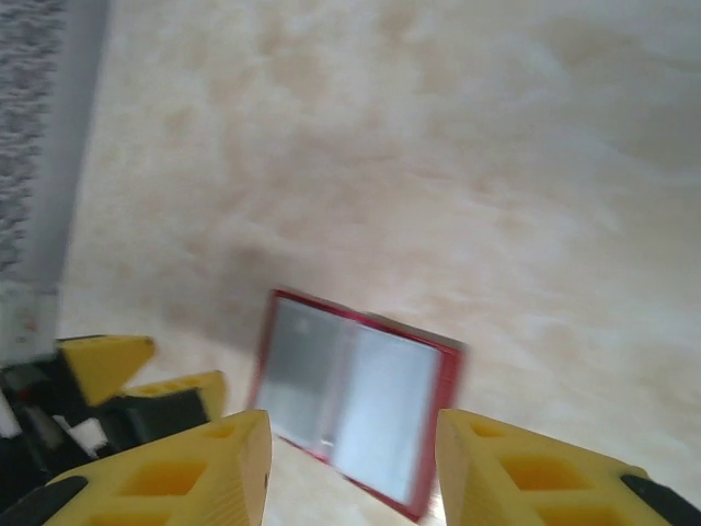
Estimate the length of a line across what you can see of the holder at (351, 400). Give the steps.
Actual size ≈ 10.5 cm
Edges: (330, 465), (374, 315)
Size in pixels = √((374 − 330)² + (465 − 315)²) = 156 px
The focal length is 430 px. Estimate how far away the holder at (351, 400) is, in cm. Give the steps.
Depth = focal length × actual size / size in pixels = 430 × 10.5 / 156 = 28.9 cm
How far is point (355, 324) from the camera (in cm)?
29.1
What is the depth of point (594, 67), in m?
0.22
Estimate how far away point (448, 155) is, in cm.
26.4
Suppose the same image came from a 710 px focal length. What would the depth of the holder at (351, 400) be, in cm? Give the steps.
Depth = focal length × actual size / size in pixels = 710 × 10.5 / 156 = 47.8 cm
